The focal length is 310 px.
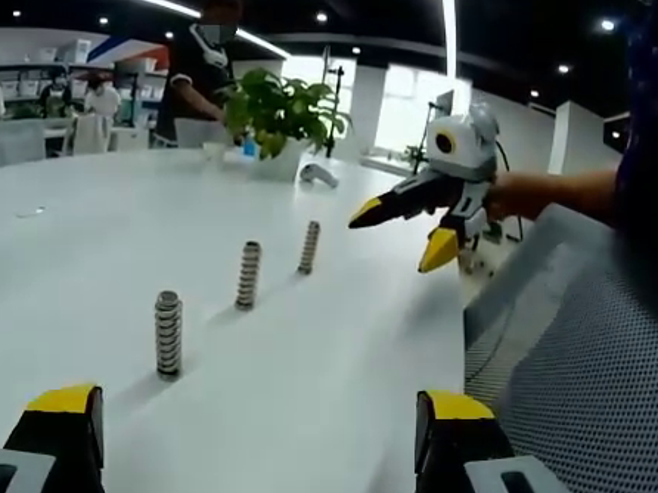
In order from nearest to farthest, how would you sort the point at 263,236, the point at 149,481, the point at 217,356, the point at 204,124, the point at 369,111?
the point at 149,481 → the point at 217,356 → the point at 263,236 → the point at 204,124 → the point at 369,111

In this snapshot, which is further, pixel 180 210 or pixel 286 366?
pixel 180 210

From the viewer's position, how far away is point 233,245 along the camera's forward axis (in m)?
0.373

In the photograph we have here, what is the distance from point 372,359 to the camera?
0.231m

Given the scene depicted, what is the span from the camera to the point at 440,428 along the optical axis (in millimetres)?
75

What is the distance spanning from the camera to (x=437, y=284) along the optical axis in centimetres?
40.5

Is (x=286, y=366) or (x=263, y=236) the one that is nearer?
(x=286, y=366)

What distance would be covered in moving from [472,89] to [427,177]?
5.113 metres

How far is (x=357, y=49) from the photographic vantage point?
4.569 m

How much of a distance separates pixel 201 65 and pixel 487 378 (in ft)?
4.768

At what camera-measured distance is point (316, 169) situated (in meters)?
0.946

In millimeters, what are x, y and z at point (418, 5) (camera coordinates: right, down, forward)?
(1334, -3044, 3030)

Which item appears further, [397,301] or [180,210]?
[180,210]

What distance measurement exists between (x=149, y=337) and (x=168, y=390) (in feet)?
0.175

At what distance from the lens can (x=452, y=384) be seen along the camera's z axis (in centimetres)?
22.0

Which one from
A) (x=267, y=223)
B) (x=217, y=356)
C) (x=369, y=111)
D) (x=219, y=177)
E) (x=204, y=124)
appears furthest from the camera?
(x=369, y=111)

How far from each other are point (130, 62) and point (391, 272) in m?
3.938

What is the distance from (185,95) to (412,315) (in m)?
1.327

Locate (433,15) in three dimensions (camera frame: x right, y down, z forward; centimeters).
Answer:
(156.9, -301.6, 317.8)

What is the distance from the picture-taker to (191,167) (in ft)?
2.755

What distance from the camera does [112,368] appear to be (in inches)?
5.87

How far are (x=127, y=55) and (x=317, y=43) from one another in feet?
10.367

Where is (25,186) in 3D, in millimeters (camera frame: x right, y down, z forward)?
(-622, -132, 413)
